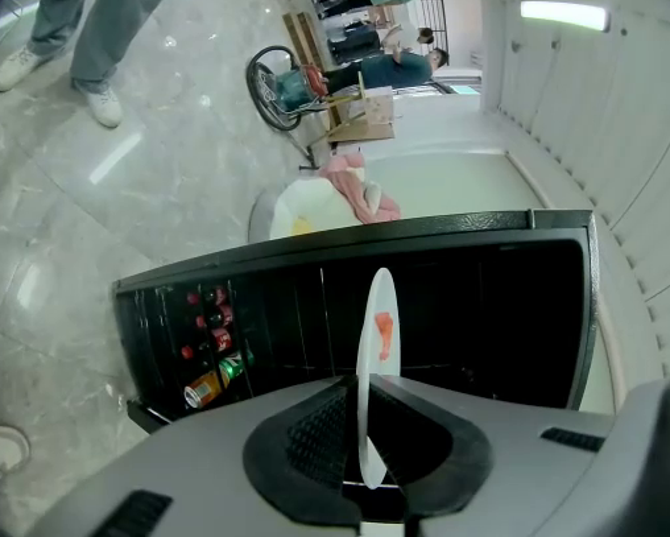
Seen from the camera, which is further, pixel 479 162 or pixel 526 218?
pixel 479 162

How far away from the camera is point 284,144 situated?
5.025 ft

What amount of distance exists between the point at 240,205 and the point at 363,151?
2.178 meters

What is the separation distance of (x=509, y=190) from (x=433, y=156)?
111.9 centimetres

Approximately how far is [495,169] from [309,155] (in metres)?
2.287

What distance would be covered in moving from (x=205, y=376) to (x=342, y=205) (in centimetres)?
122.3

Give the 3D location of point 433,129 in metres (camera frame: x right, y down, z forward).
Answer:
(1.392, -2.095, 2.425)

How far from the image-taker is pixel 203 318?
15.62 inches

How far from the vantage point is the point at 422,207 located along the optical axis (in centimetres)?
198.4

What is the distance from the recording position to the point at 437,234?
0.183 meters

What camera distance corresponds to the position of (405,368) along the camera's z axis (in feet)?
1.556

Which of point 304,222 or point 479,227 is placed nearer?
point 479,227

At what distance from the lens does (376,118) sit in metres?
1.619

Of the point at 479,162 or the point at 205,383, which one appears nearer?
the point at 205,383

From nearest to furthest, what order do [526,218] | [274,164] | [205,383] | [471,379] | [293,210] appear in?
[526,218]
[471,379]
[205,383]
[293,210]
[274,164]

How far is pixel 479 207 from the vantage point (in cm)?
174.6

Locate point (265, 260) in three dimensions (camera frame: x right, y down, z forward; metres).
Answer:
(-0.087, -0.010, 0.248)

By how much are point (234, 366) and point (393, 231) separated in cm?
57.1

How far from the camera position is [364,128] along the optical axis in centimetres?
267.2

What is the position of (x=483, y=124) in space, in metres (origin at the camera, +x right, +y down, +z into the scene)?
(2.195, -2.286, 2.208)

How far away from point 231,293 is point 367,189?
53.31 inches

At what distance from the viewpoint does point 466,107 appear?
2.605 m

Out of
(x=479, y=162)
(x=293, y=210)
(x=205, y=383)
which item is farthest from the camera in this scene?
(x=479, y=162)
